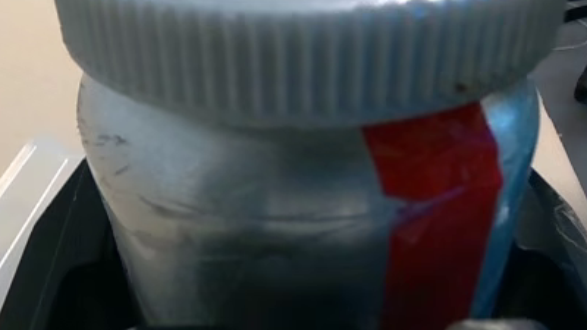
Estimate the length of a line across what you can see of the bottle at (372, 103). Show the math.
Actual size ~ 5.7 cm
Edges: (80, 99), (538, 106)
Apparent size = sqrt((538 - 80)**2 + (106 - 99)**2) = 458 px
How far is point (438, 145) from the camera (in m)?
0.064
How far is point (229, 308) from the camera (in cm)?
7.1
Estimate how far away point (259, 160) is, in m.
0.064
